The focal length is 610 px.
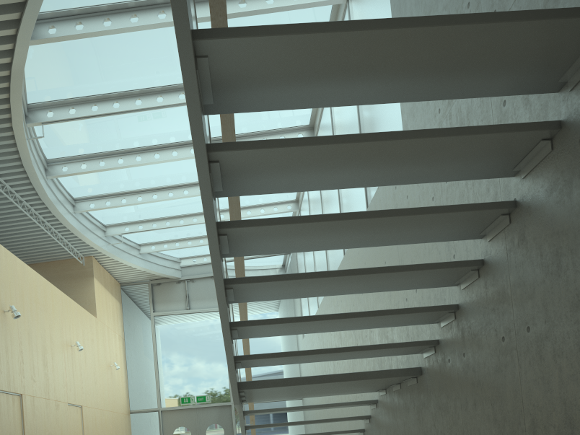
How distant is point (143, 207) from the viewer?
13251 millimetres

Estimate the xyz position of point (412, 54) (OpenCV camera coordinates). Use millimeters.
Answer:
(449, -567, 2558)

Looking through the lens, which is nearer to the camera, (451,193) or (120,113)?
(451,193)

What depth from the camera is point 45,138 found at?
9955mm

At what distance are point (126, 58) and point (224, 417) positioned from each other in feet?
33.8

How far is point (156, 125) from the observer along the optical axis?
10190 millimetres

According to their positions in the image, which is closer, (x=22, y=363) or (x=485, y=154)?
(x=485, y=154)

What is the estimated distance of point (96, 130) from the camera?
1001 cm

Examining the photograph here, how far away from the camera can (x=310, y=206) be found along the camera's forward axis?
1234 cm

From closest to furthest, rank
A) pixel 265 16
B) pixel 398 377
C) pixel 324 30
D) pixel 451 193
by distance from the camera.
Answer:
pixel 324 30, pixel 451 193, pixel 398 377, pixel 265 16

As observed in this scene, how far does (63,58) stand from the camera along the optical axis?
8.26 metres

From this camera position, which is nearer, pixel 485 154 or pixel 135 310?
pixel 485 154

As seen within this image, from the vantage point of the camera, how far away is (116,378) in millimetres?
14720

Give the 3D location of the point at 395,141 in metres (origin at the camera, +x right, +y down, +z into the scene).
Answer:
(0.45, -0.30, 2.83)

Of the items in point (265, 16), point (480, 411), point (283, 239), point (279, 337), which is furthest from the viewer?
point (279, 337)

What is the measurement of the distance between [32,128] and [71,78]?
1390mm

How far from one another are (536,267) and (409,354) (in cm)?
207

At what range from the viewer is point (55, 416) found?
967 cm

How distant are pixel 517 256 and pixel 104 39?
6267 mm

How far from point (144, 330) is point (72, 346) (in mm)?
5246

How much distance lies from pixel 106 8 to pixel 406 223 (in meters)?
5.45

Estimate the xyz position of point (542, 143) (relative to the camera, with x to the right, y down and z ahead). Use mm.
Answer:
(1118, -306, 2973)

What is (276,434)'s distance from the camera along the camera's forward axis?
51.8ft
